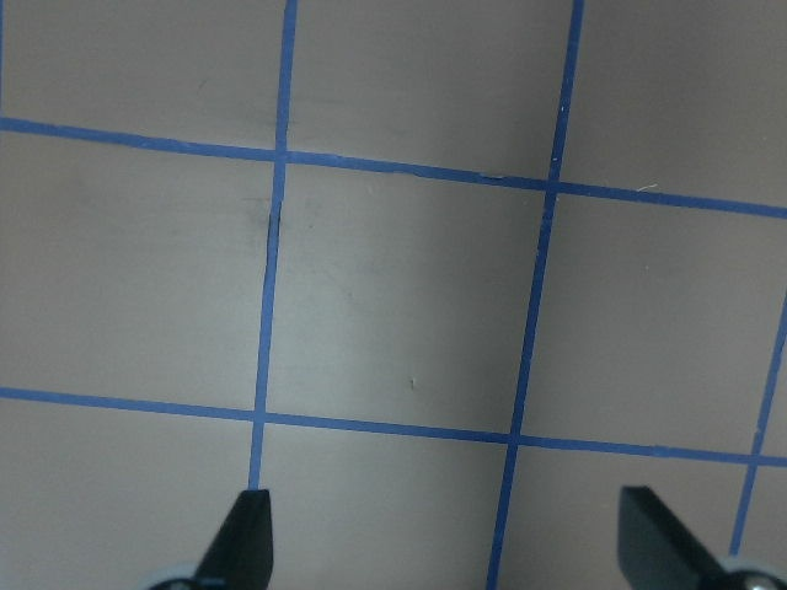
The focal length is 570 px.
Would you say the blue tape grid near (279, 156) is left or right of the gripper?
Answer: Left.
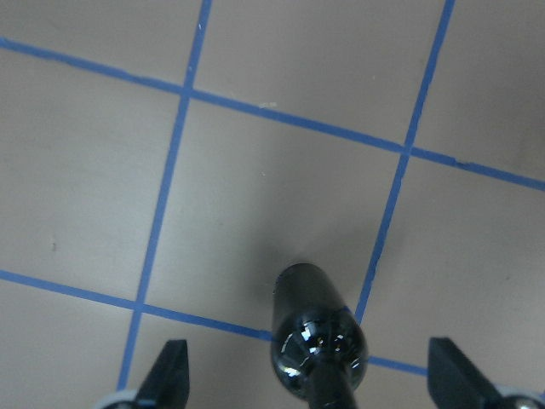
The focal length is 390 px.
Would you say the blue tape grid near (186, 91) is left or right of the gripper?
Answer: Left.
